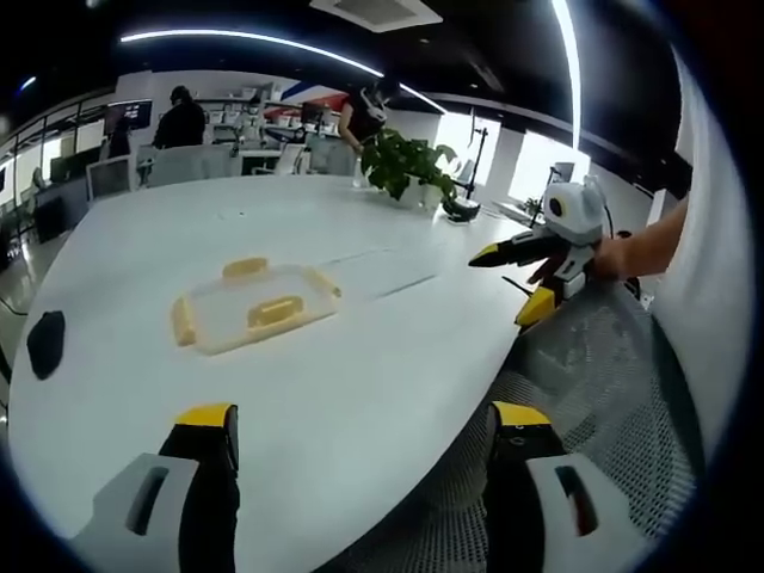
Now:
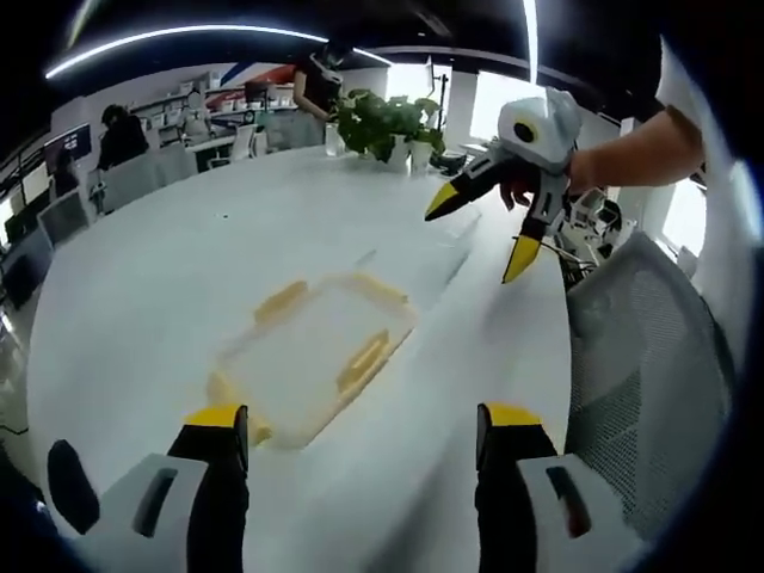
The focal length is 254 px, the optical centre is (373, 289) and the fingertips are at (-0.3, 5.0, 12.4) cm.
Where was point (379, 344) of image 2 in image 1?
[290, 304]
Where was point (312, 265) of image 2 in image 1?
[285, 257]
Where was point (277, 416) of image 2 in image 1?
[206, 335]
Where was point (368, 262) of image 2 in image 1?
[329, 265]
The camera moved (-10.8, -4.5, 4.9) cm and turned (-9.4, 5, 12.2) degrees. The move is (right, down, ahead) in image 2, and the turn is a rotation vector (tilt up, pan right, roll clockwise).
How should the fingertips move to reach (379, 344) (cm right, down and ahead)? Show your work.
Same point in image 1: (290, 304)
Lens distortion: small
Without the rotation = (290, 304) rotated by (9.4, -5, -12.2) degrees = (266, 283)
Parallax in x = 266 - 379 = -113 px
Pixels from centre = 266 - 373 = -107 px
Depth = (focal length × move right - pixels from centre × move ahead) / parallax = (254 × (-10.8) - (-107) × 4.9) / (-113) = (-2743.2 - (-524.3)) / (-113) = -2218.9 / (-113) = 19.6 cm
Right of the camera = (x - centre x) × depth / focal length = (379 - 373) × 19.6 / 254 = 0.5 cm
Down from the camera = (y - centre y) × depth / focal length = (344 - 289) × 19.6 / 254 = 4.2 cm
From the fingertips = (right, down, depth) - fingertips = (0.5, 4.2, 19.6) - (-0.3, 5.0, 12.4) = (0.8, -0.8, 7.2) cm
Is that point where the fingertips would close? no
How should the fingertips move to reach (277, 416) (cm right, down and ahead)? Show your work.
Same point in image 1: (206, 335)
Lens distortion: too large to triangulate
Estimated depth ≈ 15.9 cm
Right of the camera ≈ -7.0 cm
Down from the camera ≈ 9.3 cm
From the fingertips = (right, down, depth) - fingertips = (-7.0, 9.3, 15.9) - (-0.3, 5.0, 12.4) = (-6.7, 4.3, 3.5) cm
Is that point where the fingertips would close? no
